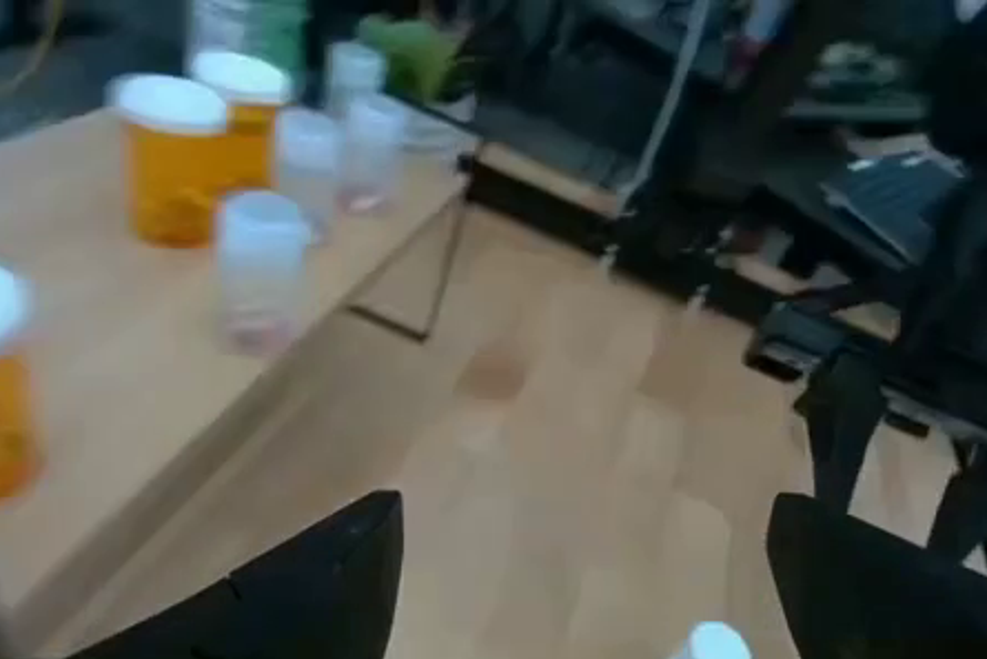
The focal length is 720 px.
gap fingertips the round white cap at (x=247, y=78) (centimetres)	32.7
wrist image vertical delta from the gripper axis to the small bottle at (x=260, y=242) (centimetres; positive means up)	+1.9
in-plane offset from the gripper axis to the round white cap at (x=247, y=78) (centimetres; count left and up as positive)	+14.2, +8.7
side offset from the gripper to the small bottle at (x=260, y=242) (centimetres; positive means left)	+11.2
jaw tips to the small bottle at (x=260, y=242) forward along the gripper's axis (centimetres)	19.2
